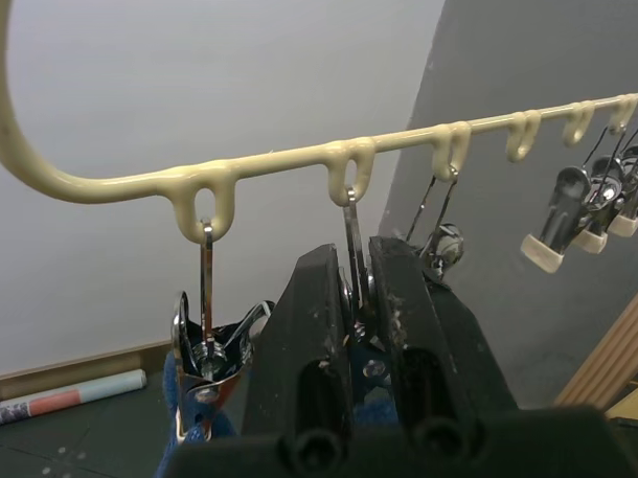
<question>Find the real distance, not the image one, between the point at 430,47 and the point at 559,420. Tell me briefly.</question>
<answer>Roughly 984 millimeters in a straight line.</answer>
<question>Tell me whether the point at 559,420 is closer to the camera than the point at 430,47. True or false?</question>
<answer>true</answer>
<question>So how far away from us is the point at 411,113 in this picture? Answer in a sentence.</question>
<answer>The camera is 980 millimeters from the point at 411,113.</answer>
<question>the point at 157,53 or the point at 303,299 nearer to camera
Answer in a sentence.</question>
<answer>I'd say the point at 303,299.</answer>
